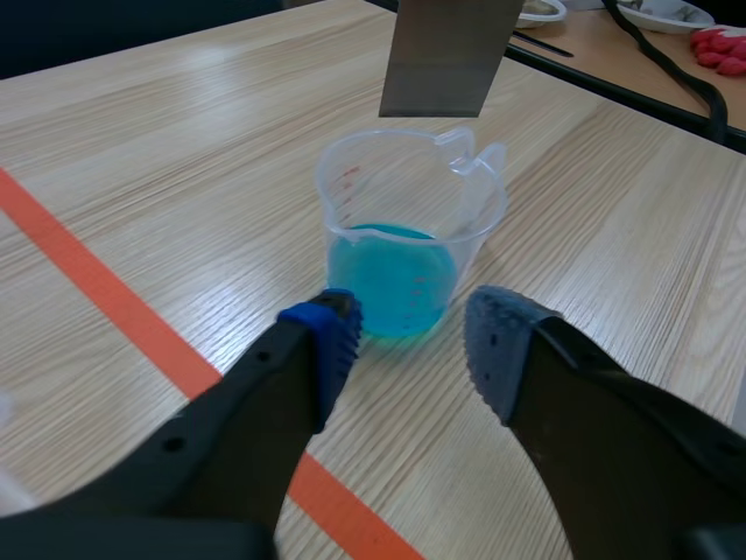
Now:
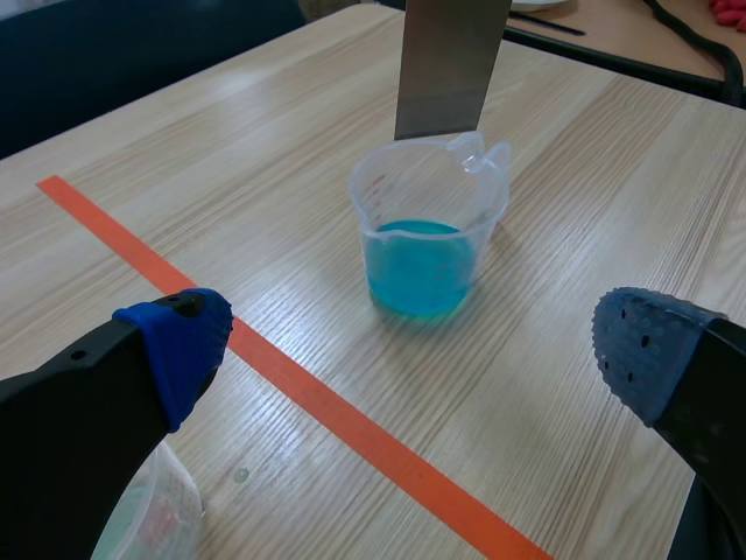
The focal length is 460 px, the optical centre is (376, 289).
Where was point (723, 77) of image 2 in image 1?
[708, 114]
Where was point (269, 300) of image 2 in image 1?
[207, 304]
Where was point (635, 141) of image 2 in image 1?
[624, 166]
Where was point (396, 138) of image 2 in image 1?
[381, 114]
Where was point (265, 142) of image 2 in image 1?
[224, 124]
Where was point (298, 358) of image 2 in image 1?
hidden
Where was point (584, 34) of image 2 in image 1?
[572, 56]
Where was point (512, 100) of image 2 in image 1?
[498, 111]
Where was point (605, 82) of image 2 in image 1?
[593, 104]
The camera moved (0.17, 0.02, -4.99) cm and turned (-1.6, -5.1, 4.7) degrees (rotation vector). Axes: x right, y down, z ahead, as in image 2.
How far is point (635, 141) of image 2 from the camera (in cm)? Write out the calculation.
Match in image 1: (624, 166)
Lens distortion: small
With the camera's turn undone = (624, 166) rotated by (1.6, 5.1, -4.7) degrees = (670, 122)
Disparity in x = 670 − 635 = 35 px
Pixels from centre = 670 − 376 = 294 px
Depth = (focal length × move right − pixels from centre × move ahead) ÷ disparity = (460 × 0.17 − 294 × (-4.99)) ÷ 35 = (78.2 − (-1467.06)) ÷ 35 = 1545.26 ÷ 35 = 44.2 cm
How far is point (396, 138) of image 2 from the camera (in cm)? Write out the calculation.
Match in image 1: (381, 114)
Lens distortion: small
With the camera's turn undone = (381, 114) rotated by (1.6, 5.1, -4.7) degrees = (407, 97)
Disparity in y = 97 − 138 = -41 px
Pixels from centre = 97 − 289 = -192 px
Depth = (focal length × move down − pixels from centre × move ahead) ÷ disparity = (460 × 0.02 − (-192) × (-4.99)) ÷ (-41) = (9.2 − 958.08) ÷ (-41) = -948.88 ÷ (-41) = 23.1 cm
